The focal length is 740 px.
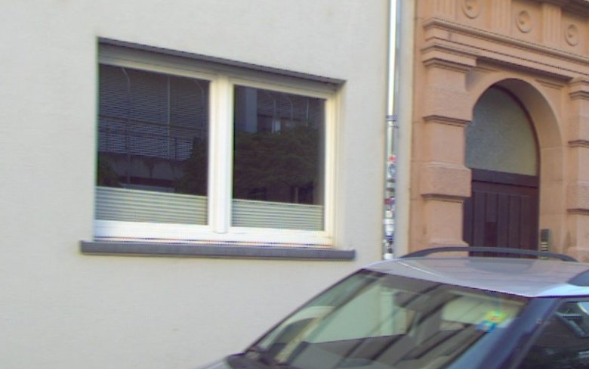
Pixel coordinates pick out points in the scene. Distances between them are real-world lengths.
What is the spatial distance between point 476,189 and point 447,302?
4653 millimetres

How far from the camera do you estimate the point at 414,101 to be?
268 inches

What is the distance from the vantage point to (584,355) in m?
3.46

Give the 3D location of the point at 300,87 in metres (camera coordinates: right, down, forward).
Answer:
(0.05, -0.80, 6.57)

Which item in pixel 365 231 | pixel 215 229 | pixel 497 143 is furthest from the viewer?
pixel 497 143

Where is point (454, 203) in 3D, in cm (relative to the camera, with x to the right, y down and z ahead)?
(148, 17, 691)

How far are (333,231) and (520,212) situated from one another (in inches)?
100

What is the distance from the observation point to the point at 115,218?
5603 millimetres

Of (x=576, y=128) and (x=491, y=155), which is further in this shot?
(x=491, y=155)

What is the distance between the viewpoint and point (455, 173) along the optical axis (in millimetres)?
6804

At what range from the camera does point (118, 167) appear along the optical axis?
11.7 m

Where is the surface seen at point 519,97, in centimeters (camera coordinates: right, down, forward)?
(238, -87, 795)

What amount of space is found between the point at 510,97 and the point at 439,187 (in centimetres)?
188

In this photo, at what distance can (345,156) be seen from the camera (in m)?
6.48

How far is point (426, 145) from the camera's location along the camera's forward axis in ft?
22.3

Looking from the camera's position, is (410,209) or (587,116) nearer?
(410,209)

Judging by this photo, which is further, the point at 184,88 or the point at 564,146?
the point at 184,88

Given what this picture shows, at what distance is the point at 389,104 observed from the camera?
648 centimetres

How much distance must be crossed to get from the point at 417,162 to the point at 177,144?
19.0ft

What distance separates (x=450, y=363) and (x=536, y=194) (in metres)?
4.49

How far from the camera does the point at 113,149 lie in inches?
461

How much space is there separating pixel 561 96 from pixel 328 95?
108 inches

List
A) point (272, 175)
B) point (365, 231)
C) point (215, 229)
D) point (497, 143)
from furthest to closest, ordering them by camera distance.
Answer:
point (272, 175), point (497, 143), point (365, 231), point (215, 229)
